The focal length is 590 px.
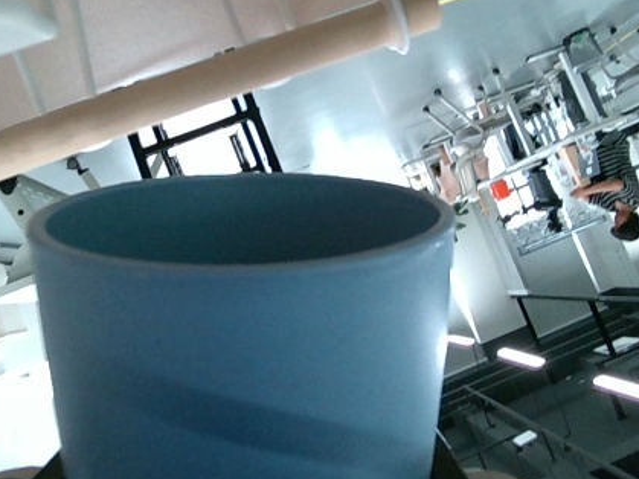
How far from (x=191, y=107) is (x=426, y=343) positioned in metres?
0.112

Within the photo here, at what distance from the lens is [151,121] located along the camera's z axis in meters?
0.172

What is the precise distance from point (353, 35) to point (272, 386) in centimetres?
13.0

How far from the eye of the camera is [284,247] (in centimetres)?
14.1

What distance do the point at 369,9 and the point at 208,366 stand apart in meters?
0.136

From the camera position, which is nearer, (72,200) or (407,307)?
(407,307)

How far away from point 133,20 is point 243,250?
0.371 metres

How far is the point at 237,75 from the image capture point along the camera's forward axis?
17.4 centimetres

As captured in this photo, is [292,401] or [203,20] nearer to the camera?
[292,401]

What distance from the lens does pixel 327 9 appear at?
0.563 meters

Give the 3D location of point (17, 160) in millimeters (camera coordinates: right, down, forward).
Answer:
(-87, -23, 166)

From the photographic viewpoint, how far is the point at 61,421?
9.7 centimetres

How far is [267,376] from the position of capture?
8.0 cm

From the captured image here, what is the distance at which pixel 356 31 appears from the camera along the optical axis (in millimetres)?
179

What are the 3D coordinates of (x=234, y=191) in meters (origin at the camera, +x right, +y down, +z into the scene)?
(-0.020, -0.011, 0.135)

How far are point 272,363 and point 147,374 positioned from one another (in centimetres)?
1.7

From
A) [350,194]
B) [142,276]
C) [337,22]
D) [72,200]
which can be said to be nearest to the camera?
[142,276]

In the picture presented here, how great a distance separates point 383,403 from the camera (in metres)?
0.089

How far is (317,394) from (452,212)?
0.040 meters

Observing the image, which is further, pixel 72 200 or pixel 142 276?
pixel 72 200

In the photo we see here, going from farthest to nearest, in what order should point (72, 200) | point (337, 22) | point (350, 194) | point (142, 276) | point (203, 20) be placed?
point (203, 20) → point (337, 22) → point (350, 194) → point (72, 200) → point (142, 276)

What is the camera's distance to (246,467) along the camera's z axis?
0.274ft

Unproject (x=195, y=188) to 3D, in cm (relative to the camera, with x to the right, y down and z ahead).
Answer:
(-2.8, -1.2, 13.2)
